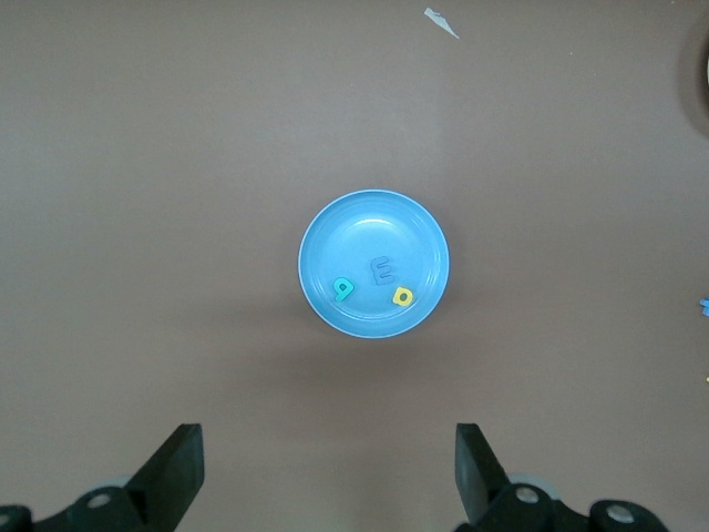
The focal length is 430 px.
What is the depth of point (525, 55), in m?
0.549
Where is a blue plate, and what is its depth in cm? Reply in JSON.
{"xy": [372, 259], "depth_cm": 58.0}
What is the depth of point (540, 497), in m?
0.102
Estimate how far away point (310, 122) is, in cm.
55.7
